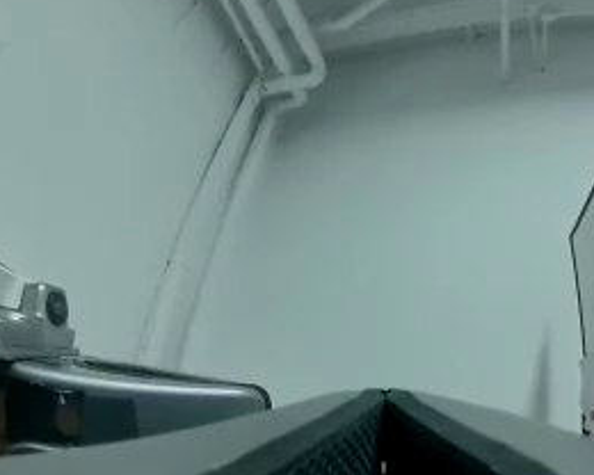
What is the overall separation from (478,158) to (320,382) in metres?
1.389

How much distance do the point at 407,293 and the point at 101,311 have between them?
1284mm

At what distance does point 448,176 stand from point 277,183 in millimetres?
1097

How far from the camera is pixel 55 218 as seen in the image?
120.9 cm

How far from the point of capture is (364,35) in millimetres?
2235

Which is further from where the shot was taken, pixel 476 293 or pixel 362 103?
pixel 362 103

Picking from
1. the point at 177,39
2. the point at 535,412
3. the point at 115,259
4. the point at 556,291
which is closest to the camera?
the point at 535,412

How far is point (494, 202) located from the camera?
4.898 feet

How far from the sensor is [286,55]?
1973 mm

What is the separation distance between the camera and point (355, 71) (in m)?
2.553

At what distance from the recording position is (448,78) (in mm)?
2054

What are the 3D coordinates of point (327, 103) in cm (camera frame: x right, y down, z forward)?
(20.6, -100.0, 248.3)

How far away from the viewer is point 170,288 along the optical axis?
5.024 feet

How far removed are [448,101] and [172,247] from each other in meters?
1.812

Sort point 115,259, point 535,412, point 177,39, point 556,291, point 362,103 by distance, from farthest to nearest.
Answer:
1. point 362,103
2. point 177,39
3. point 115,259
4. point 556,291
5. point 535,412

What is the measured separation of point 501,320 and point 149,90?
1.871m

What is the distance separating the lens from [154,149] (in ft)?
5.198

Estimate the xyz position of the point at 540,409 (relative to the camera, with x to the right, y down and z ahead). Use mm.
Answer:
(862, 667, 1009)

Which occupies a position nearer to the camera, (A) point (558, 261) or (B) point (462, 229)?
(A) point (558, 261)

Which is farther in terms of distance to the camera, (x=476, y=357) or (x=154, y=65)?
(x=154, y=65)

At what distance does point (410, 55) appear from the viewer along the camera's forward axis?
7.751 ft

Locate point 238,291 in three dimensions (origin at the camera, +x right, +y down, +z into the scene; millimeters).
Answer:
(-329, 299, 1971)

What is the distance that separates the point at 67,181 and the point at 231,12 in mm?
1255
